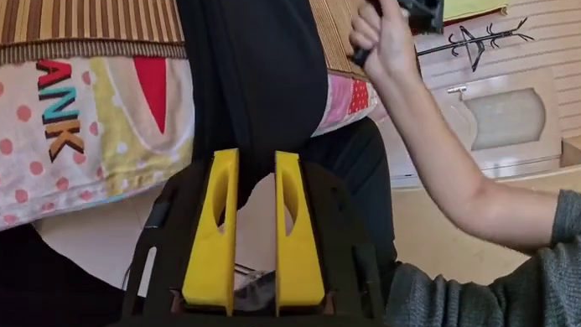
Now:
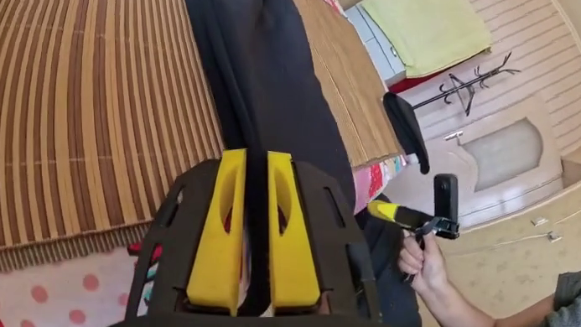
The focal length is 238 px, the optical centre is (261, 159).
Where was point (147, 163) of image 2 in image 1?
out of view
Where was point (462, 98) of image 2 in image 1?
[470, 53]
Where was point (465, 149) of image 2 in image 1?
[467, 106]
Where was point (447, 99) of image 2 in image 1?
[455, 51]
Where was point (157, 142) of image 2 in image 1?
out of view
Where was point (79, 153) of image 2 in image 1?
out of view
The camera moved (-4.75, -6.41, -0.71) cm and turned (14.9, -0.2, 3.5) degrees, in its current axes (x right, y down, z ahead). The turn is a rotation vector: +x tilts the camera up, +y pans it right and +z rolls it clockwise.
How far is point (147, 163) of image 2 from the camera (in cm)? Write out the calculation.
Same point in image 1: out of view, so can't triangulate
Estimated depth ≈ 12.1 cm
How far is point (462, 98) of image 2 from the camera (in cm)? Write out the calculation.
Same point in image 1: (470, 53)
Lens distortion: too large to triangulate
Estimated depth ≈ 144.9 cm
